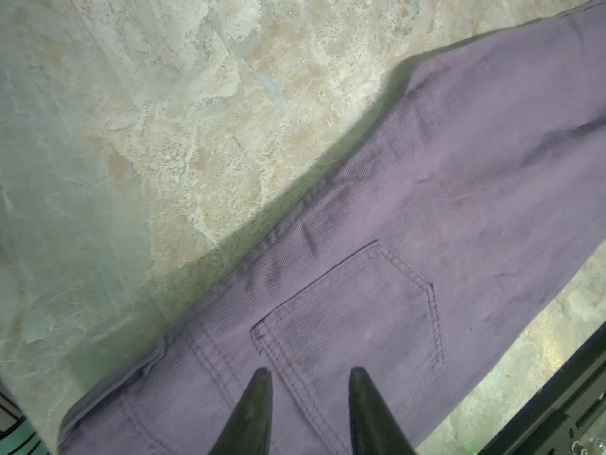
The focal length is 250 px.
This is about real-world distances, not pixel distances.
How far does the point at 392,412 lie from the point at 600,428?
0.229 m

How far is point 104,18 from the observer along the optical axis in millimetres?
161

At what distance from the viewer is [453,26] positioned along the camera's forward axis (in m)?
0.224

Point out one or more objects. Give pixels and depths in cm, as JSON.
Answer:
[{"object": "black frame rail", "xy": [600, 374], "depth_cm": 27.2}, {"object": "back pocket", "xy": [364, 314], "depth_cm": 19.4}]

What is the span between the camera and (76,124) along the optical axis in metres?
0.158

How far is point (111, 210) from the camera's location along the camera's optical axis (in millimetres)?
163

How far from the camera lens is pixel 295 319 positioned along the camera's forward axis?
0.178 m

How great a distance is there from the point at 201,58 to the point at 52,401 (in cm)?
22.1

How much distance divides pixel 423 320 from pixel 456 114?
0.165 m

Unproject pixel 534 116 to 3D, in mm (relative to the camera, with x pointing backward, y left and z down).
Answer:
(-242, -227, -101)

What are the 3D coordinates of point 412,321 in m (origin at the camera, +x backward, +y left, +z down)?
(-0.210, -0.092, 0.074)

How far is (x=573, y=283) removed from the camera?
0.855ft

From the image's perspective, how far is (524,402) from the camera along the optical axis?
0.810 ft

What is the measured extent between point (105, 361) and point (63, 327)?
31mm

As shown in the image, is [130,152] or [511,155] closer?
[130,152]

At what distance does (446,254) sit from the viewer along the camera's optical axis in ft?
0.717

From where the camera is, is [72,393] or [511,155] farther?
[511,155]

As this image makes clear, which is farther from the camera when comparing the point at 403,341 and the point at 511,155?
the point at 511,155
